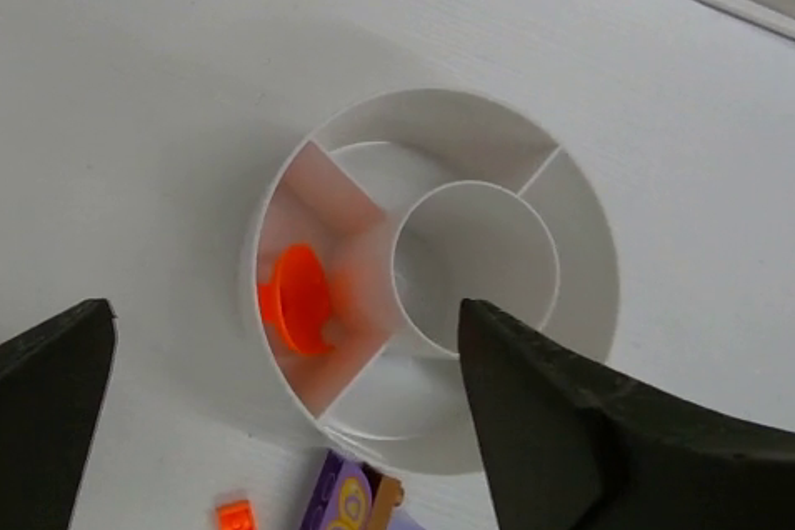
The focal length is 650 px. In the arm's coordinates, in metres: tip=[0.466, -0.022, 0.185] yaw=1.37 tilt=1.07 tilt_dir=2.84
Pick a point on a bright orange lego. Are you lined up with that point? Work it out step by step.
Bright orange lego: pixel (237, 520)
Spot straight below the gripper: (225, 336)
Gap right in the image ≈ 0.007 m
Gap up in the image ≈ -0.085 m
Image right, in the arm's axes = (cos(yaw), sin(yaw)) = (cos(1.37), sin(1.37)) = (0.199, 0.980)
Image up, in the arm's axes = (-sin(yaw), cos(yaw)) = (-0.980, 0.199)
Move = gap right × image right + gap up × image up = 0.007 × (0.199, 0.980) + (-0.085) × (-0.980, 0.199) = (0.085, -0.010) m
Target = tip + move = (0.466, -0.022) + (0.085, -0.010) = (0.551, -0.032) m
Length of the move = √(0.085² + (-0.010)²) = 0.086 m
Lined up (within 0.02 m)? 0.086 ≥ 0.02, so no
